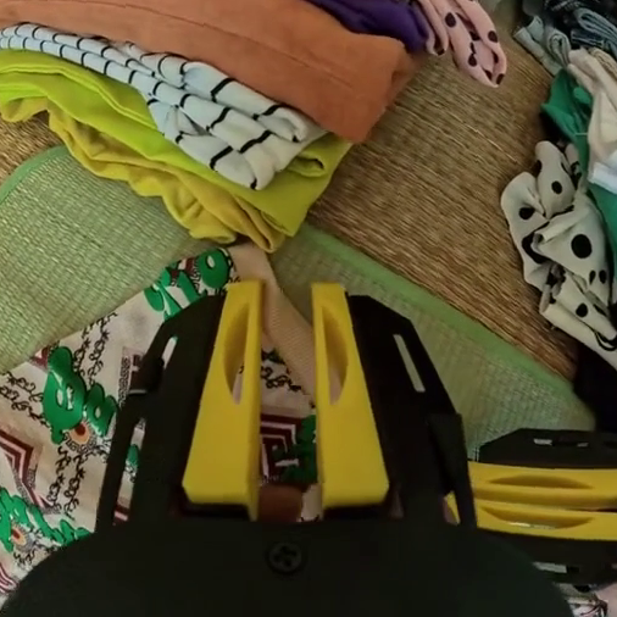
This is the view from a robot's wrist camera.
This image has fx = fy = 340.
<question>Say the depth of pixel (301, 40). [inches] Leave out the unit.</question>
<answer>4.7</answer>
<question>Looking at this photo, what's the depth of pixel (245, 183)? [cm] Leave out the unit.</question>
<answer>14.8</answer>
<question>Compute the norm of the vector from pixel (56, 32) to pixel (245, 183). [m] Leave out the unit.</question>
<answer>0.202</answer>
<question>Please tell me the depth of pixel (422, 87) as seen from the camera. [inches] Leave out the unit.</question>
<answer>11.3</answer>
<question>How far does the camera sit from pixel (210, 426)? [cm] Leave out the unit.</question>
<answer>7.4</answer>
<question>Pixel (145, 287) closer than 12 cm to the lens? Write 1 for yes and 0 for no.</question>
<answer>0</answer>
